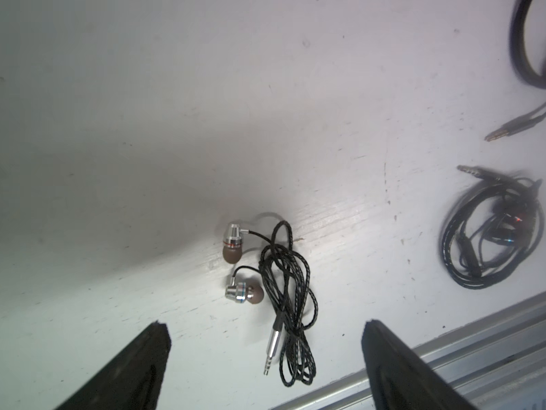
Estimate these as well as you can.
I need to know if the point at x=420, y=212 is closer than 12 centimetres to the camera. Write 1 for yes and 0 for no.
0
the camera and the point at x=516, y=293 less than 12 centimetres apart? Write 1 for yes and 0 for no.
0
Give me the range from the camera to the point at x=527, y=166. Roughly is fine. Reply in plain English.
It's about 17 centimetres away.
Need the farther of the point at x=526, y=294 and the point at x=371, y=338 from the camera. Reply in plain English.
The point at x=526, y=294.
